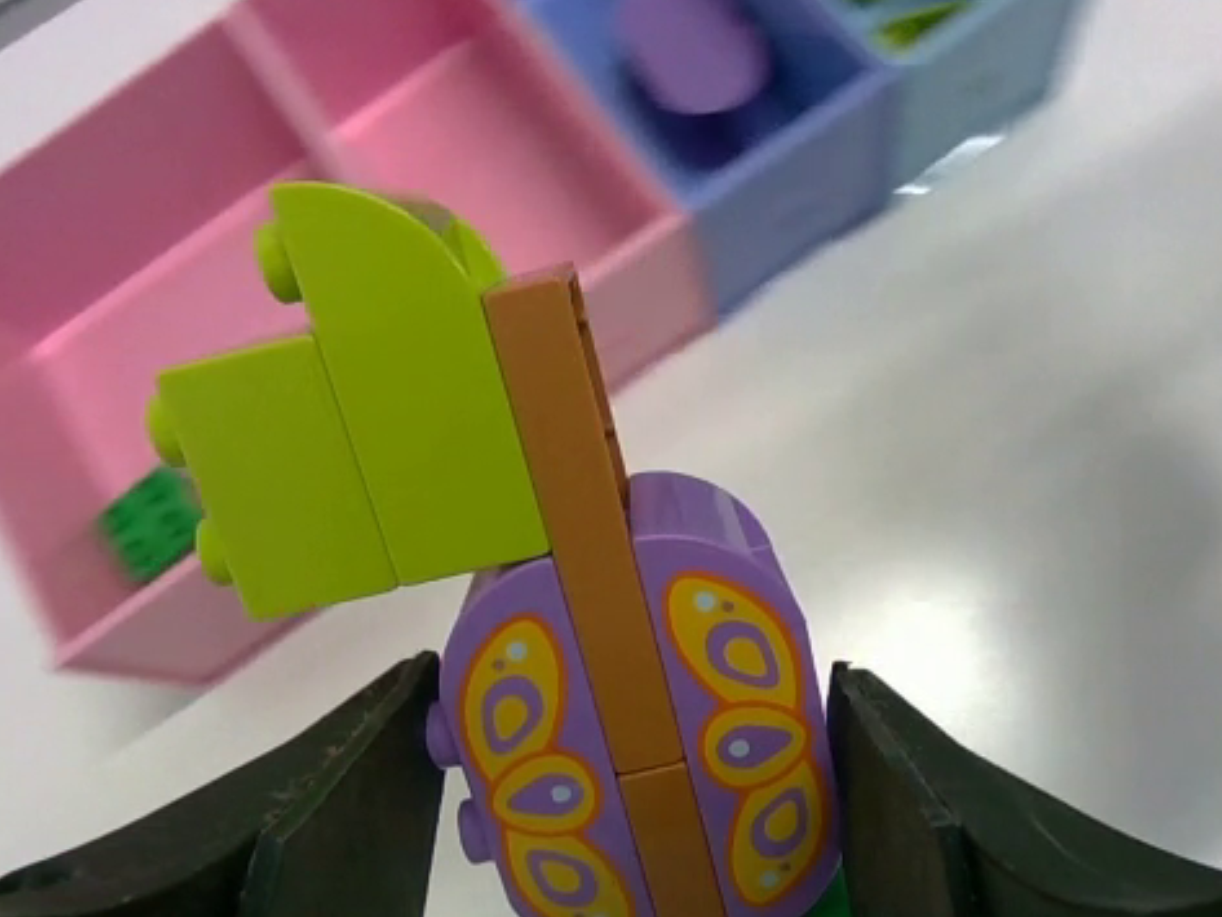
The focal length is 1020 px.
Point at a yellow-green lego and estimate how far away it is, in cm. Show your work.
Position in the image: (386, 288)
Endpoints: (343, 186), (509, 561)
Size in pixels = √((509 - 343)² + (561 - 186)²) = 410 px
True size ≈ 4.5 cm
Depth = focal length · true size / size in pixels = 1020 · 4.5 / 410 = 11.2 cm
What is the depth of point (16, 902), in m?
0.065
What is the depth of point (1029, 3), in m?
0.302
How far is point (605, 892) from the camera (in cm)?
13.7
